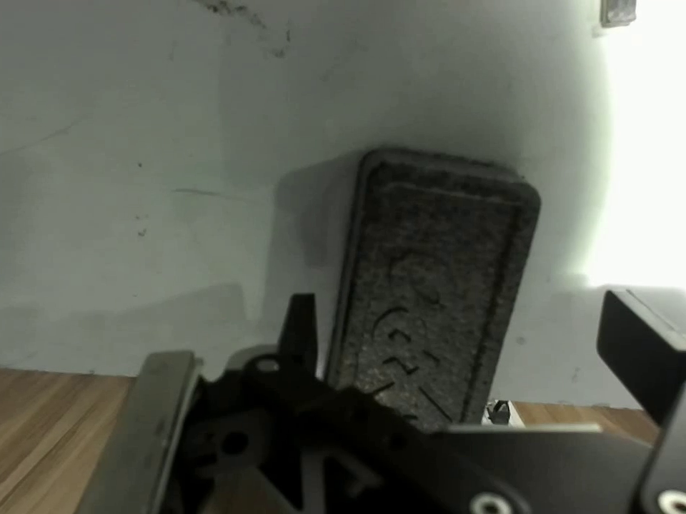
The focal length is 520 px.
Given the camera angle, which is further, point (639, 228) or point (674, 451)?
point (639, 228)

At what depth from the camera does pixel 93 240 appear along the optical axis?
0.182 meters

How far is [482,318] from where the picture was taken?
16.3cm

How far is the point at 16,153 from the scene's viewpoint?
0.175m

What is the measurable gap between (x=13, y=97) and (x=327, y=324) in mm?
124

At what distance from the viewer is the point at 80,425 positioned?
59.7cm

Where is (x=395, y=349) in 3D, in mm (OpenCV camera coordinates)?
(17, 30, 167)

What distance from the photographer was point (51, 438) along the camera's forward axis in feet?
1.877

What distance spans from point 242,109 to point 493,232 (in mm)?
87

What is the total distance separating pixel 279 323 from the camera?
18.7cm

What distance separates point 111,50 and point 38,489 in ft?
1.595

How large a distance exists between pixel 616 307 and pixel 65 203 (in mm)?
176

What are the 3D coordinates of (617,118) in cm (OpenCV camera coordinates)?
(8.8, -4.4, 16.4)

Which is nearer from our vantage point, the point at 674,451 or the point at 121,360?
the point at 674,451

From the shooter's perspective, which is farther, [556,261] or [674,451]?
[556,261]

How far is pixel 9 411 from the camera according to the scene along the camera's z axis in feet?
1.984

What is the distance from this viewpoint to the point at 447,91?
164 millimetres

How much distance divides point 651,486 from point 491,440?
2.7 cm

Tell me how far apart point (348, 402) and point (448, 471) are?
0.024m

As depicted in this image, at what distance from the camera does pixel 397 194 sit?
0.503 ft

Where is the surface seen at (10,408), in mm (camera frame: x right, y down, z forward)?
(-375, 172, 610)
